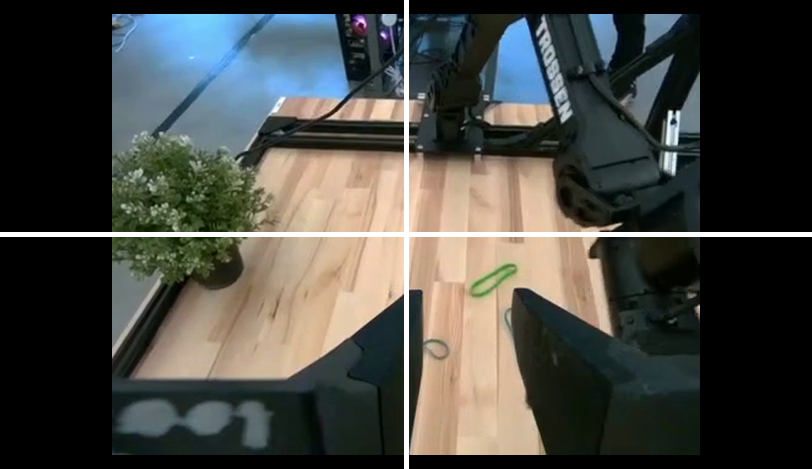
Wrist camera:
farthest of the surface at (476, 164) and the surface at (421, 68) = the surface at (421, 68)
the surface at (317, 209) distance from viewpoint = 684mm
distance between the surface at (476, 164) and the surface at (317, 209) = 301mm
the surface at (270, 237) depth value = 647mm
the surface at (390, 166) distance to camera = 751mm
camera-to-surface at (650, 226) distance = 249mm
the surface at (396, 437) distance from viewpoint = 68mm
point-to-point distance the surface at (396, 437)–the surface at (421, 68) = 2758mm
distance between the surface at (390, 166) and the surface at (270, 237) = 251mm
